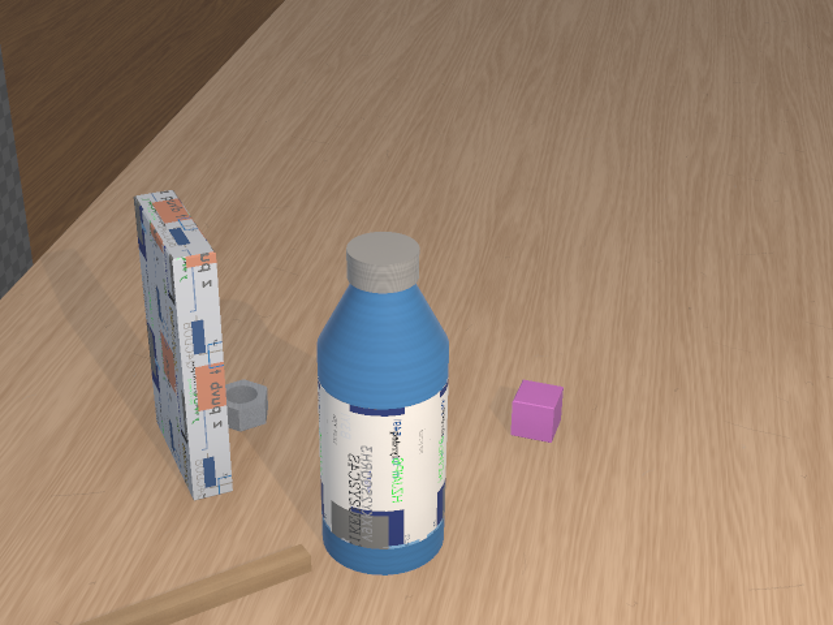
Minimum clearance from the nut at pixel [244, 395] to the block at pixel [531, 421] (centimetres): 12.8
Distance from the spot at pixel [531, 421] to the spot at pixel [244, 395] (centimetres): 15.3
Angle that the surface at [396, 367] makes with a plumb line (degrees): 27
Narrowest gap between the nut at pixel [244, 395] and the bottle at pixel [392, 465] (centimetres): 8.1
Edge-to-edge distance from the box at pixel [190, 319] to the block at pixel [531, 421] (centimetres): 14.7
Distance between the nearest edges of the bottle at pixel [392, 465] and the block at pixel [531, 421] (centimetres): 7.5
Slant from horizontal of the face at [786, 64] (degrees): 0
